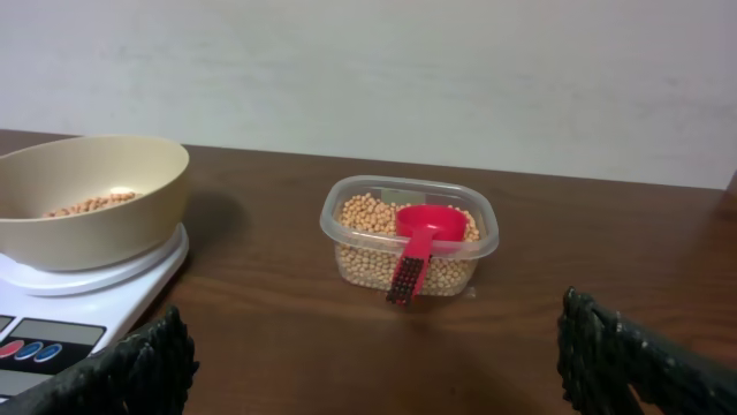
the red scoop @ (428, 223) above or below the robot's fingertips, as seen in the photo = Above
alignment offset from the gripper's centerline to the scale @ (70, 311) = 0.227 m to the left, then 0.121 m down
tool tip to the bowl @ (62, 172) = 0.411 m
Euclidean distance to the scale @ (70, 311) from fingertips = 0.298 m
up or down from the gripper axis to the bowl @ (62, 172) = Down
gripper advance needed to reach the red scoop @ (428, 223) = 0.248 m
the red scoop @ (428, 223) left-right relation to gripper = Right
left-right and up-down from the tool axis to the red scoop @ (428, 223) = 0.059 m to the right, then 0.093 m down
